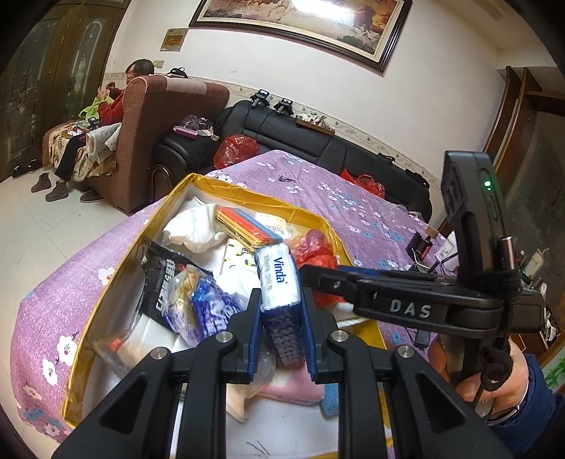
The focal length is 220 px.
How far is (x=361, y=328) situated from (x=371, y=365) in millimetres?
167

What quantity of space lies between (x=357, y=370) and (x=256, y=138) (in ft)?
5.478

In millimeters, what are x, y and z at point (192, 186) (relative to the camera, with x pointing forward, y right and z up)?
(288, -128, 73)

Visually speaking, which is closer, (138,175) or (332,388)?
(332,388)

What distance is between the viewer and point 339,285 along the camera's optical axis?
140mm

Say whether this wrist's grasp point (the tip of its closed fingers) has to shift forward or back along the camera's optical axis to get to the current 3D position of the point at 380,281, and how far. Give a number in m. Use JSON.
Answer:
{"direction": "back", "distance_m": 0.028}

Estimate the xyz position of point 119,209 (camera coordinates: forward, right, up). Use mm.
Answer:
(1252, -1179, 203)

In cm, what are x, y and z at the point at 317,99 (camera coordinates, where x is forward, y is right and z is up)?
(154.0, 29.8, 116.3)

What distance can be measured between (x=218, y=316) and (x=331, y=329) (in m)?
0.061

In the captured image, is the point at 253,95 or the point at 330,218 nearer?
the point at 330,218

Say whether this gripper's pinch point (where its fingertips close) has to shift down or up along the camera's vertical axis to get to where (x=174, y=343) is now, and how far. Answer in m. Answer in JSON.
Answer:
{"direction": "down", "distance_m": 0.025}

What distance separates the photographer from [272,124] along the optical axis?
1.478 meters

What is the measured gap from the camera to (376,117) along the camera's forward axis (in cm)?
150.7

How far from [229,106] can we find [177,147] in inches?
33.60

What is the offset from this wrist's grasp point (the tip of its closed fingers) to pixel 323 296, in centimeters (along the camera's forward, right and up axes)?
(4.2, 3.5, -1.3)

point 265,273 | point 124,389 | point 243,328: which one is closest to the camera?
point 124,389

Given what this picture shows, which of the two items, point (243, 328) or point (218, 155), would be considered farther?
point (218, 155)

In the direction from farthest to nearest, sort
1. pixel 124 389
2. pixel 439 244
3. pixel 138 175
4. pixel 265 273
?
pixel 138 175 > pixel 439 244 > pixel 265 273 > pixel 124 389

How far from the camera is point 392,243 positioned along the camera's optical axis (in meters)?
0.481

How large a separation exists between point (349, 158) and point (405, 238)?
1.123 m

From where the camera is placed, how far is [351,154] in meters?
1.508

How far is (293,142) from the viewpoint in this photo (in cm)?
150.5

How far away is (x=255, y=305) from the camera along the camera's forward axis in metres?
0.101

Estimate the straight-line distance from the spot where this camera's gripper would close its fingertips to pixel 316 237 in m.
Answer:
0.084

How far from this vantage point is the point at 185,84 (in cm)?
105.1

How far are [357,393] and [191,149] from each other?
1425 millimetres

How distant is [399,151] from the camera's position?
160.2 cm
